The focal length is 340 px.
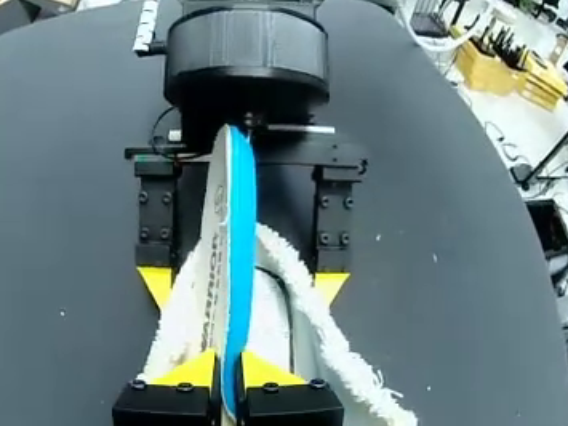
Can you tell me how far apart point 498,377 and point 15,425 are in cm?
33.9

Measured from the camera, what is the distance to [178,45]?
0.357 ft

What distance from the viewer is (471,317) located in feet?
0.714

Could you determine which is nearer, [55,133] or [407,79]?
[55,133]

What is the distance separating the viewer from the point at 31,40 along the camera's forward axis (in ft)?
1.130

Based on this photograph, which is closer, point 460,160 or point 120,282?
point 120,282

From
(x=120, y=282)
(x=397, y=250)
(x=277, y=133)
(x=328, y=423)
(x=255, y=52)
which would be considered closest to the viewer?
(x=328, y=423)

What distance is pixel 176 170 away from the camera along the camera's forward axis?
181mm

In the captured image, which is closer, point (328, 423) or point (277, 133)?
point (328, 423)

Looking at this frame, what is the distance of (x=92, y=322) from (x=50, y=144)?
0.173 metres

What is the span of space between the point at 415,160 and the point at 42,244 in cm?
31.2

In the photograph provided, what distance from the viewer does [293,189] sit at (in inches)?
9.89

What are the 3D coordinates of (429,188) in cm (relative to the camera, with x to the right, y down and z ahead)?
(12.6, -2.2, 27.3)

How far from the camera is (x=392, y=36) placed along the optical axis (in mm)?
415

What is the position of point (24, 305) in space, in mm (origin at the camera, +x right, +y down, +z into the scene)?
(-174, 62, 174)

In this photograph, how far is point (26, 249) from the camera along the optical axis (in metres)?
0.195

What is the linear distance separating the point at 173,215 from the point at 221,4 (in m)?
0.118

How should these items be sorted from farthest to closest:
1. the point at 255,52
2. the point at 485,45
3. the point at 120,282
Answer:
the point at 485,45, the point at 120,282, the point at 255,52

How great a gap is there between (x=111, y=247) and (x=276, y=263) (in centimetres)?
11.6

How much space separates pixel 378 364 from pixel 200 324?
0.125m

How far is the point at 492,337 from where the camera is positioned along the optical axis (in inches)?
8.33

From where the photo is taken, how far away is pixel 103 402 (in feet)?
0.509

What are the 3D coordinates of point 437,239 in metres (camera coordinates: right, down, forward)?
(0.122, 0.019, 0.247)
